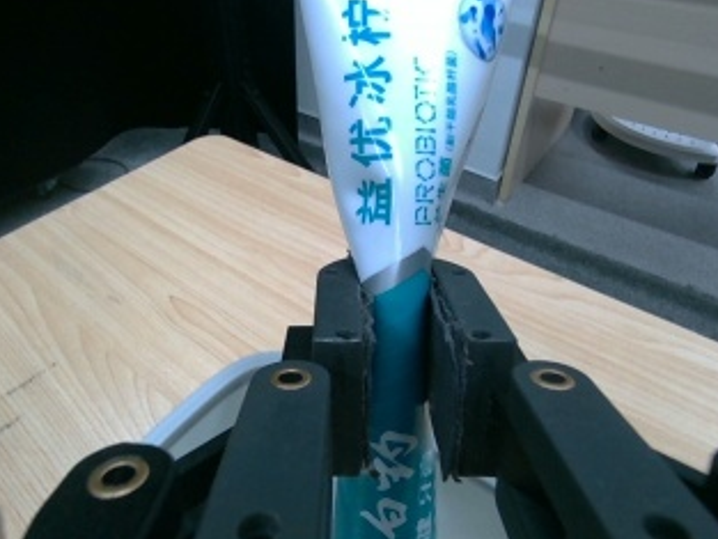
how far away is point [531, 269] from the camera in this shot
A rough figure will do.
about 15 inches
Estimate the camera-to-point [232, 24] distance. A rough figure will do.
about 48 inches
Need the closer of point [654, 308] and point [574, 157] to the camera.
point [654, 308]
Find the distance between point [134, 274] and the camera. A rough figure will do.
about 14 inches
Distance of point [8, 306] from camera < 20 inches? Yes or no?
yes
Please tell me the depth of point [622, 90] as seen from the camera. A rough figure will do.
about 44 inches
